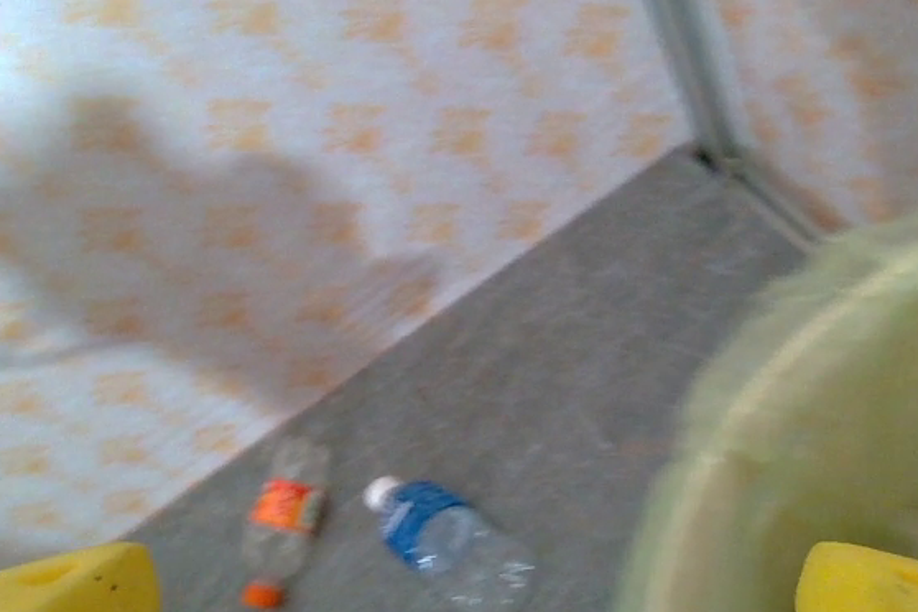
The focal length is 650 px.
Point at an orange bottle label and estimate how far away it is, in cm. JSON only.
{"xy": [288, 504], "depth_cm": 59.8}
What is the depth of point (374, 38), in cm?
50.1
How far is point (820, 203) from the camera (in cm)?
55.3
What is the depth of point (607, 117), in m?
0.608
